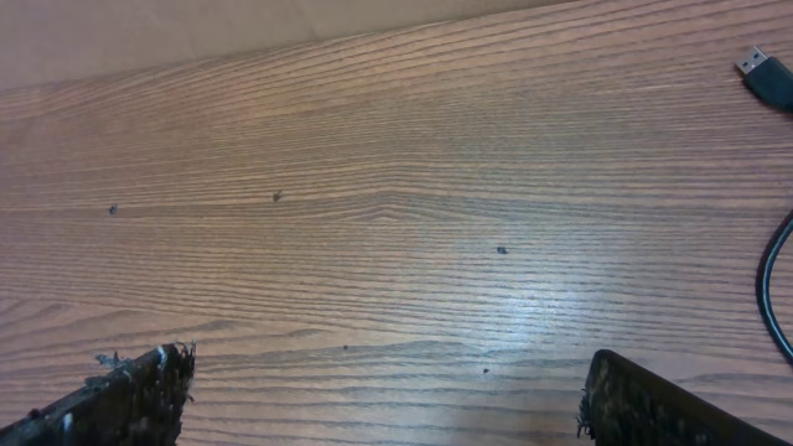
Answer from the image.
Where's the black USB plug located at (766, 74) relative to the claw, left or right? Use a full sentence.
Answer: To reach the black USB plug located at (766, 74), the hand has to go right.
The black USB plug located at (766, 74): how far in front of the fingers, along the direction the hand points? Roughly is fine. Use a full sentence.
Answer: The fingertips would draw even with the black USB plug located at (766, 74) after a forward move of 18 cm.
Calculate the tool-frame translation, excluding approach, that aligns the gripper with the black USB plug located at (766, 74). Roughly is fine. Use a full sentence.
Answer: The in-plane displacement from the gripper axis to the black USB plug located at (766, 74) amounts to 22 cm to the right and 5 cm up.
